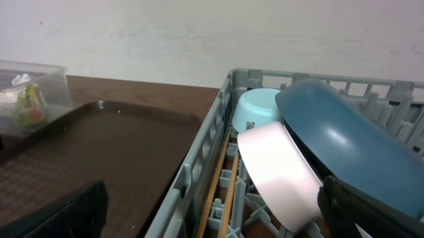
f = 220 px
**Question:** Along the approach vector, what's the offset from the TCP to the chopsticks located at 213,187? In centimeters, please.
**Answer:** 14.9 cm

